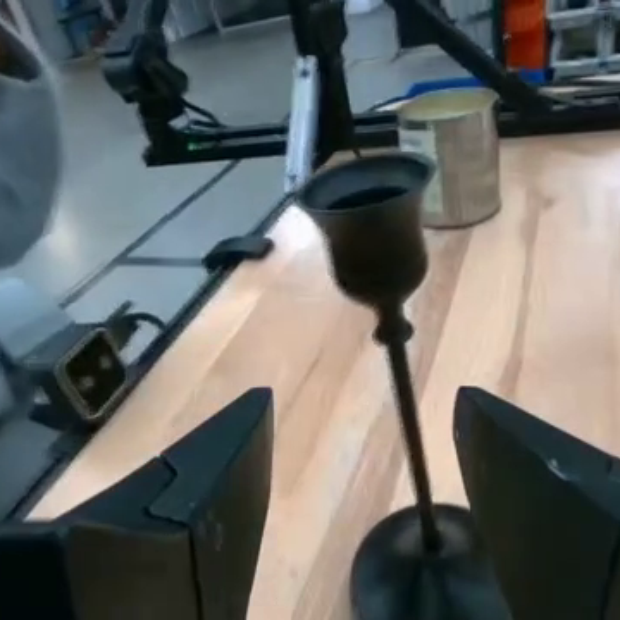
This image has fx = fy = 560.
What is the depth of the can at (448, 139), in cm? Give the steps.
Actual size ≈ 10.7 cm
Opposite edges: (446, 90), (452, 226)
Apparent size = sqrt((452 - 446)^2 + (226 - 90)^2) = 136 px
Distance from the camera = focal length * actual size / apparent size = 560 * 10.7 / 136 = 44.1 cm
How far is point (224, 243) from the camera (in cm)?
50.2
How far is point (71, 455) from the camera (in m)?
0.328
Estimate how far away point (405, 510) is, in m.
0.240
